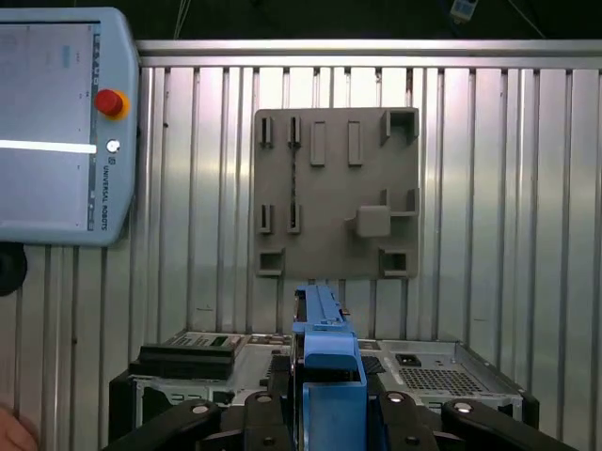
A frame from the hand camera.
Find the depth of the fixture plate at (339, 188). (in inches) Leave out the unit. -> 18.6
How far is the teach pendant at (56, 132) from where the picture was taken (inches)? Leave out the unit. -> 18.4
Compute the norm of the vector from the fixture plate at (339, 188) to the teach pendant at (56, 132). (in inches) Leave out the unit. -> 14.3
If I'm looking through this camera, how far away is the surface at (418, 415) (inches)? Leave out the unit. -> 4.1
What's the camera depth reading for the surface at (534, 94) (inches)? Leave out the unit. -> 18.6
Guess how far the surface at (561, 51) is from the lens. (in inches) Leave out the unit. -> 18.3
